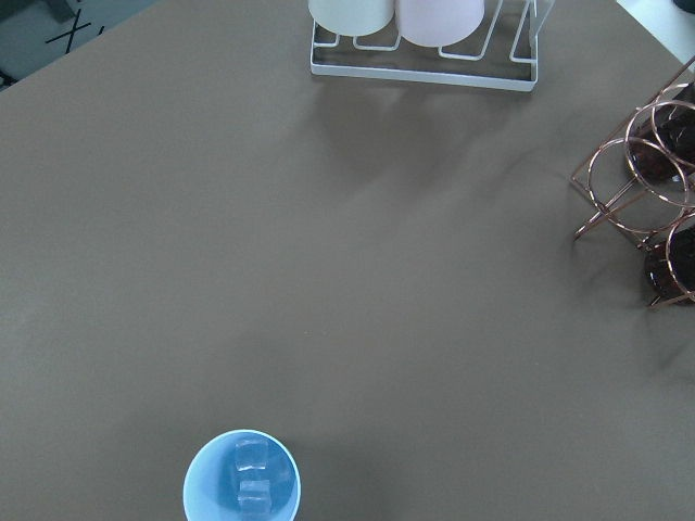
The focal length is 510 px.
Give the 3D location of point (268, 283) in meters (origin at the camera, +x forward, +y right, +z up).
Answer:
(0.443, -0.070, -0.018)

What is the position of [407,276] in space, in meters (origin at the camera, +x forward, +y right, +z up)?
(0.445, 0.053, -0.011)

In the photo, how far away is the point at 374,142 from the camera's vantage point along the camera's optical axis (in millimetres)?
473

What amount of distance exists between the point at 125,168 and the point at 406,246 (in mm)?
269

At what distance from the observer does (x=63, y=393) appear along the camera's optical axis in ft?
1.38

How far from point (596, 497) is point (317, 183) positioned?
352 millimetres

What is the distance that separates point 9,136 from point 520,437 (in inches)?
21.03

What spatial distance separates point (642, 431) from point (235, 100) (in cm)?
46.3

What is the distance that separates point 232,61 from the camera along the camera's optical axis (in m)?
0.49

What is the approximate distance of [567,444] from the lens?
413 mm

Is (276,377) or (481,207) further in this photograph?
(481,207)

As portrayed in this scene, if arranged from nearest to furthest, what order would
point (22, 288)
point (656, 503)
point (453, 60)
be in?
point (656, 503) < point (22, 288) < point (453, 60)

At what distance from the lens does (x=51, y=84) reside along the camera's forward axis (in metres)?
0.49

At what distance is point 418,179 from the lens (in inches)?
18.32

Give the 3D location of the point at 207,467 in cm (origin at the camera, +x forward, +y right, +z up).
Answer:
(37.7, -10.4, -15.2)

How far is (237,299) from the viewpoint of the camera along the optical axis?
1.444 ft

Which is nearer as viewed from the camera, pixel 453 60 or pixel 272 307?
pixel 272 307

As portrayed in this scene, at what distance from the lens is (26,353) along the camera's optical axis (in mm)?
429

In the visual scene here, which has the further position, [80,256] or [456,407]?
[80,256]

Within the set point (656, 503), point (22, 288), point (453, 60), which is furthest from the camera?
point (453, 60)

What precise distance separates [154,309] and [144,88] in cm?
21.6

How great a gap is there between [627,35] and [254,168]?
390mm

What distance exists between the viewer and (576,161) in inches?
18.50
